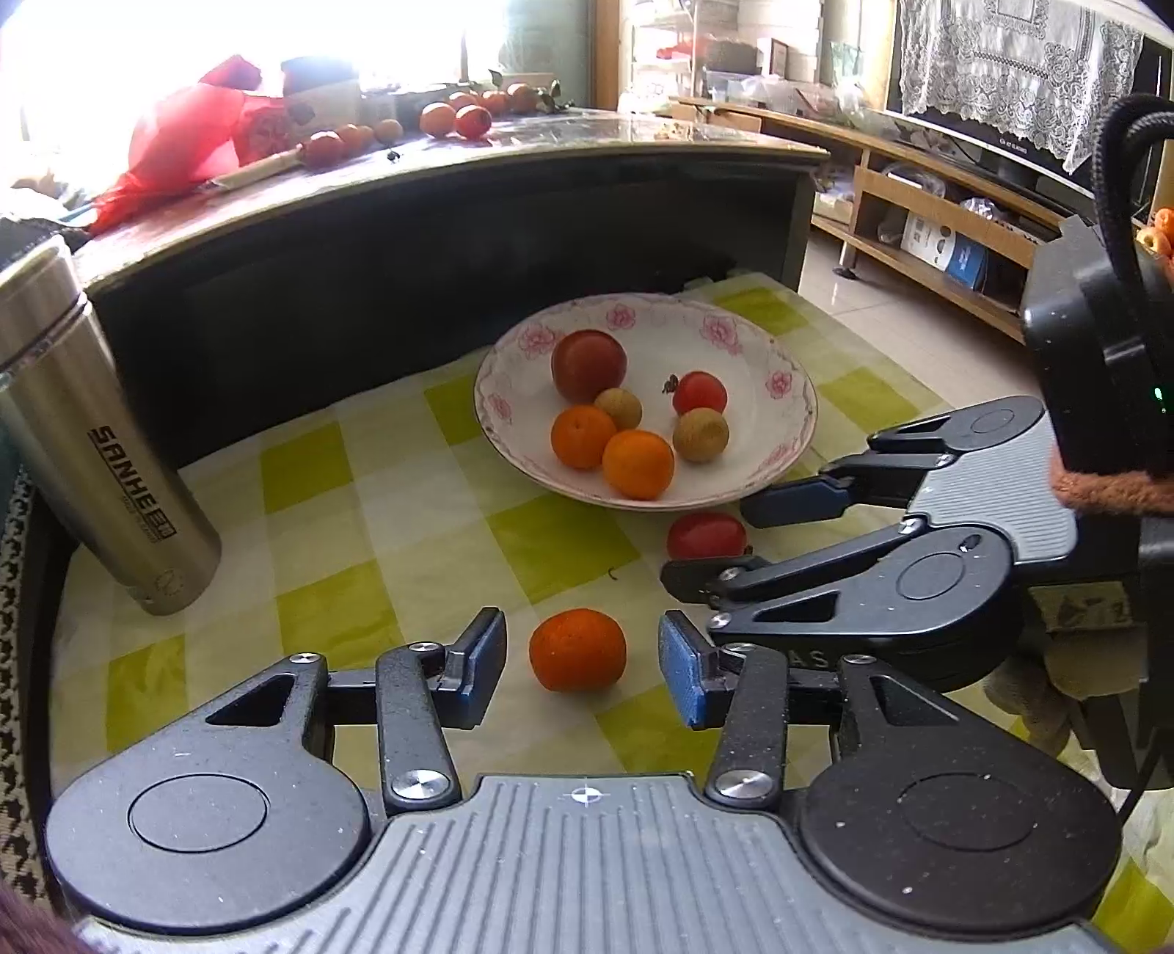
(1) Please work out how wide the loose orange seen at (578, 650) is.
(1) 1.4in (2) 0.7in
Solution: (1)
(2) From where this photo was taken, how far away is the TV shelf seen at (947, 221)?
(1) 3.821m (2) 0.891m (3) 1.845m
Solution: (2)
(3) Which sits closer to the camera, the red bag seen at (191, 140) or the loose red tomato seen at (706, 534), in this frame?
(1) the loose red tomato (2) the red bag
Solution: (1)
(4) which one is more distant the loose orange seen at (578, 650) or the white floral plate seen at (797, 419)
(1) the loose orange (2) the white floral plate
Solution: (2)
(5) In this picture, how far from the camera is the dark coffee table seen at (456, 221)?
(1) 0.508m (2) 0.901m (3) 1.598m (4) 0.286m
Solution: (4)
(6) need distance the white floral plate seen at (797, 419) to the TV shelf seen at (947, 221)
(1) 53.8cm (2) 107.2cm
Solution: (2)
